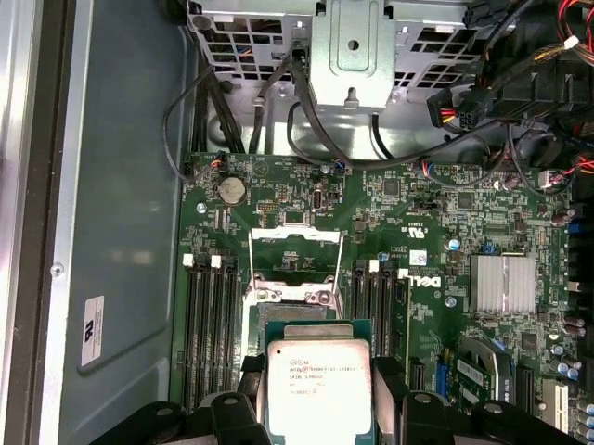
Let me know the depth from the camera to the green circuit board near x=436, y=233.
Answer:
approximately 28.4 cm
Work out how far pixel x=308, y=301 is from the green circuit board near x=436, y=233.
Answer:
approximately 11.2 cm
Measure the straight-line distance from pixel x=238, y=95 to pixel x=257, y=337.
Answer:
approximately 19.8 cm
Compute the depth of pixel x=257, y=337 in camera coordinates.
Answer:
approximately 27.7 cm
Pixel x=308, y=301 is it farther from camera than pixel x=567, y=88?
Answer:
yep
